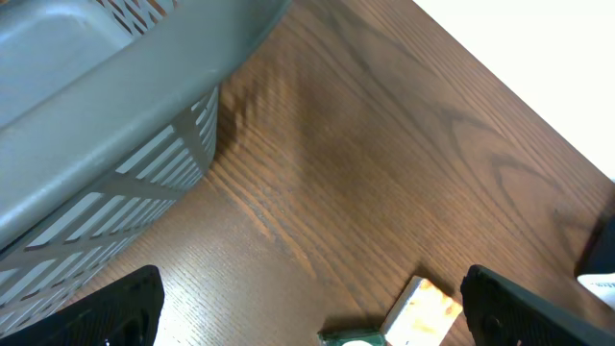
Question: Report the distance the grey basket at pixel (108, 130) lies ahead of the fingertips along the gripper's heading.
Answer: Close to 0.2 in.

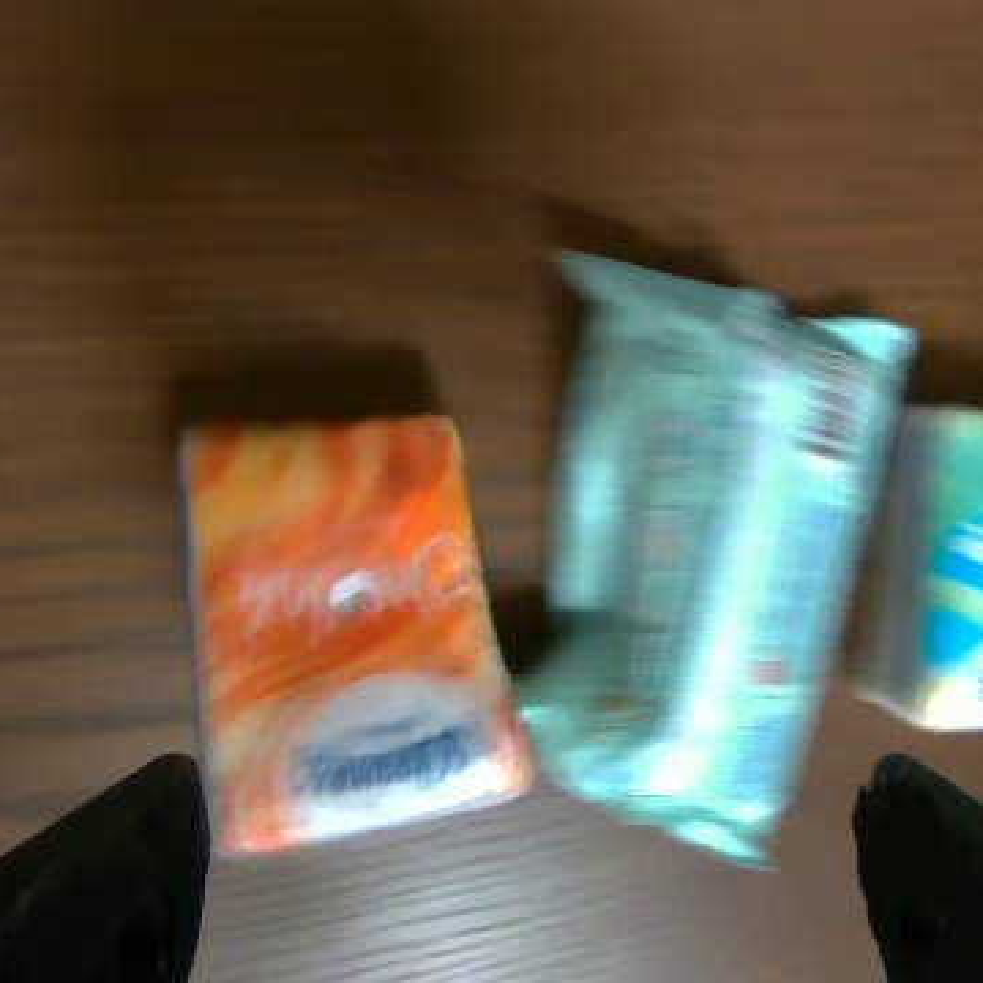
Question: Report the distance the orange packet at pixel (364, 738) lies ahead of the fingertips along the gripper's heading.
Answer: Close to 1.9 in.

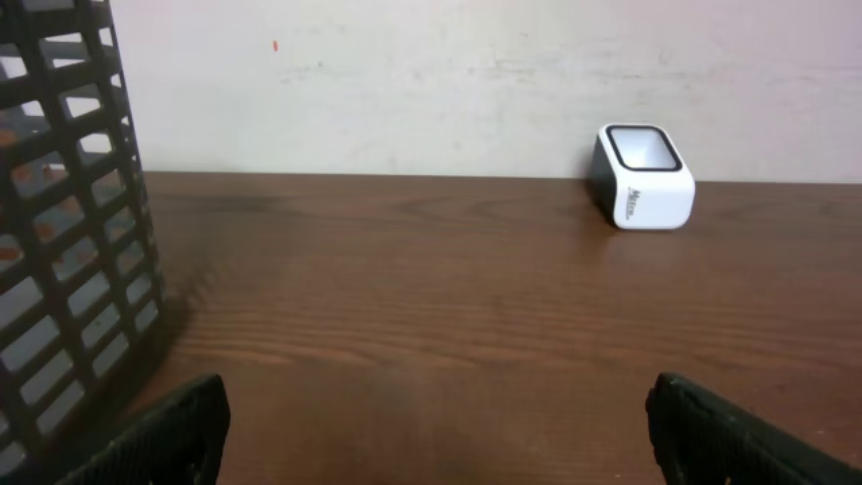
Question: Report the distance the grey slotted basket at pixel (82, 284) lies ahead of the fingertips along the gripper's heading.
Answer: Close to 5.1 in.

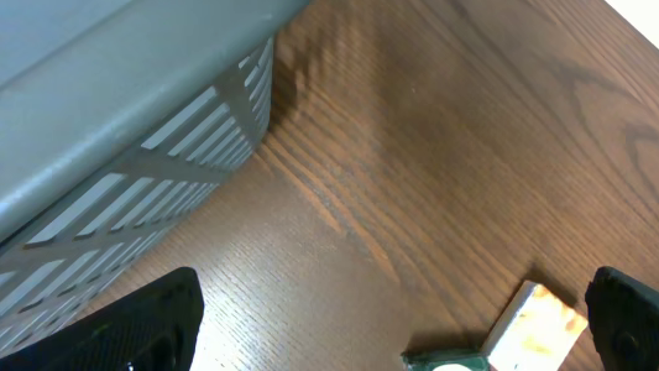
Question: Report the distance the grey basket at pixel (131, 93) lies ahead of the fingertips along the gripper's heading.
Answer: Close to 0.2 in.

